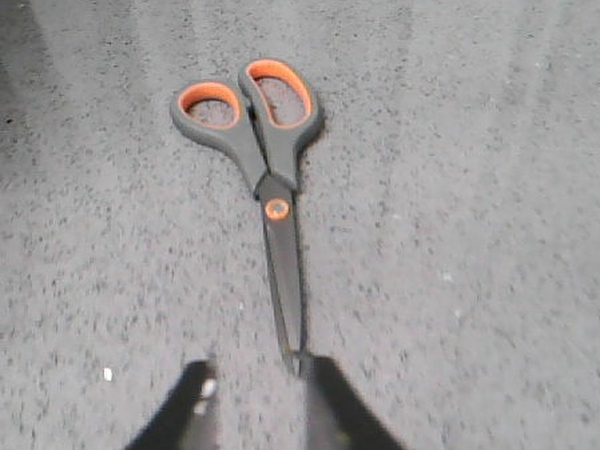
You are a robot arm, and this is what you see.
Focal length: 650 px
Which is further off, the surface at 333,142 or the surface at 108,333? Tell me briefly.
The surface at 333,142, by depth.
Less than 200 mm from the camera: is that where the surface at 263,393 is?
no
depth from camera for the surface at 289,200
Roughly is fine. Tell me briefly.
Around 308 mm.
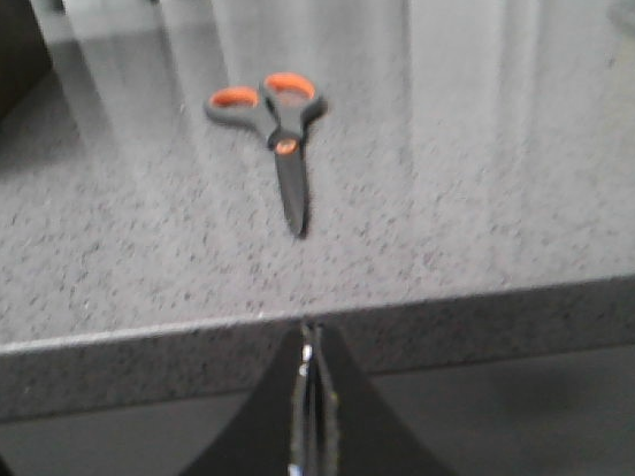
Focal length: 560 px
Which is further off, the surface at 121,237 or the surface at 433,313? Tell me briefly.
The surface at 121,237, by depth.
Less than 130 mm from the camera: is that where the surface at 572,242 is?
no
depth from camera for the surface at 154,406
Roughly is fine. Tell me briefly.
Around 242 mm.
